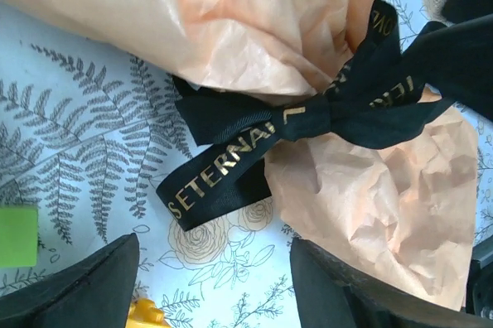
Say whether the ribbon seen at 368,108 is less than 7 in from the pincer tips. True or false? True
